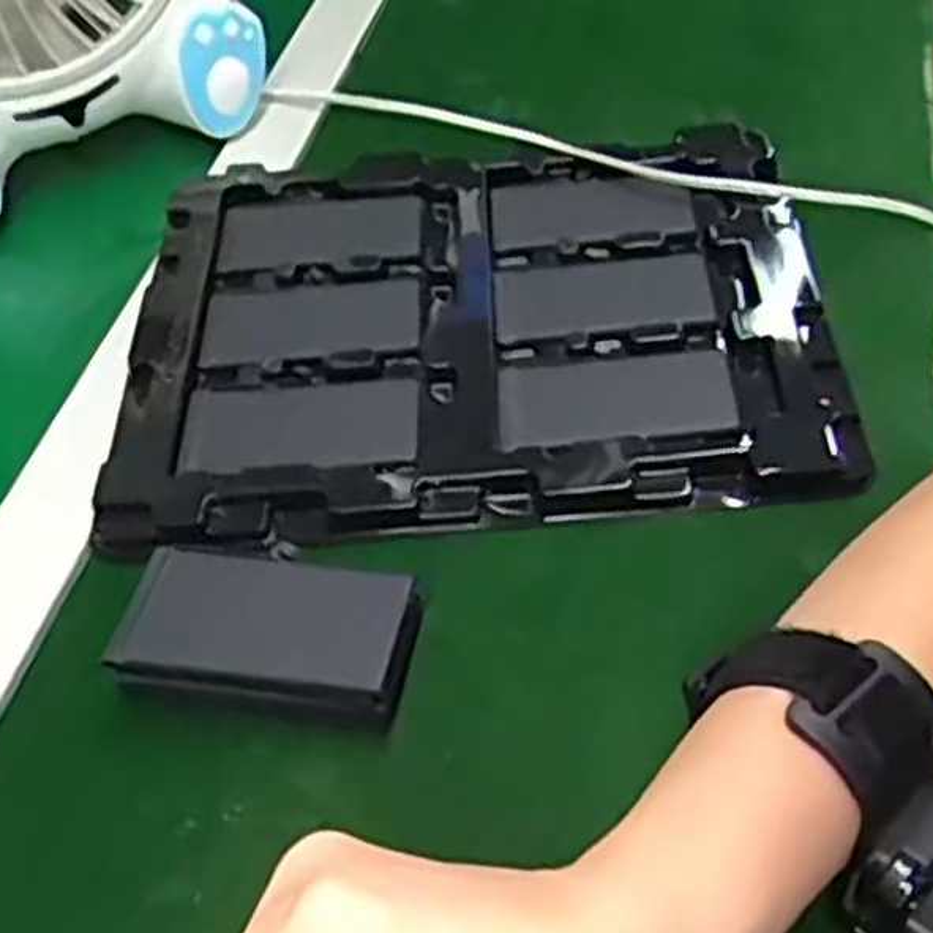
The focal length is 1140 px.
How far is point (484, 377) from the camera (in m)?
0.454
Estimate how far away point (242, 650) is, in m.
0.347
